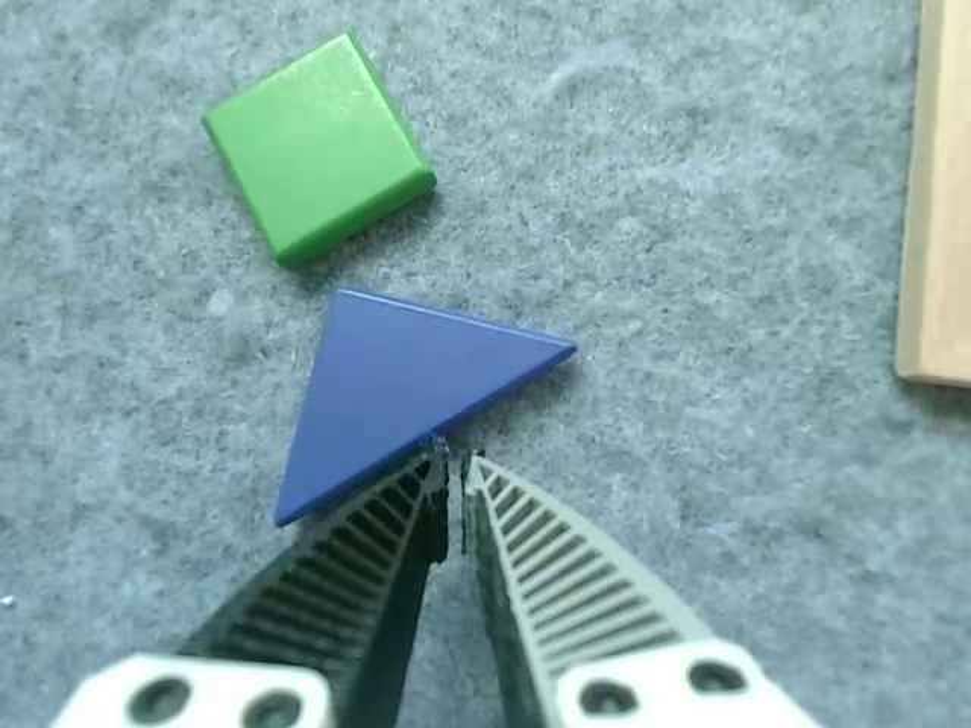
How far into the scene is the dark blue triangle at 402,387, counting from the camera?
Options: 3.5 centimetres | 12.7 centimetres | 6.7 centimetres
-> 12.7 centimetres
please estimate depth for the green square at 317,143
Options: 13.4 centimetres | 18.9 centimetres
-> 13.4 centimetres
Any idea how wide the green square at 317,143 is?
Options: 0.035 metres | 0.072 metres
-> 0.035 metres
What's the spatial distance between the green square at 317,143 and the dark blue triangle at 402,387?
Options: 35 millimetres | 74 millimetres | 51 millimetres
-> 51 millimetres
